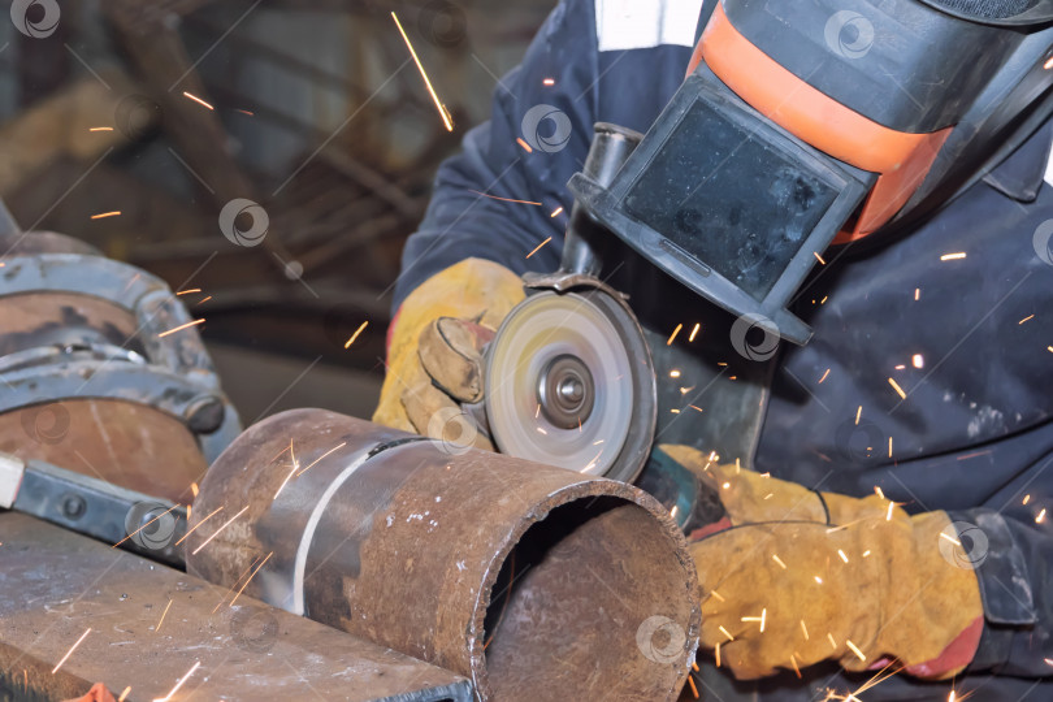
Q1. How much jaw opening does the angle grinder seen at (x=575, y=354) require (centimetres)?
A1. 11.7 cm

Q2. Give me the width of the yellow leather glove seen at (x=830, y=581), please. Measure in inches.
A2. 5.3 in

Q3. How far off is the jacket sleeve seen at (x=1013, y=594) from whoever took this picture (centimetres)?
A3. 108.5 cm

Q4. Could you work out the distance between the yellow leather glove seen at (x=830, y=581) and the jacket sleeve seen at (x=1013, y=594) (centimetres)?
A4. 13.4 cm

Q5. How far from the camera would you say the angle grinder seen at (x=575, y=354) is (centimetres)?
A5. 107.0 cm

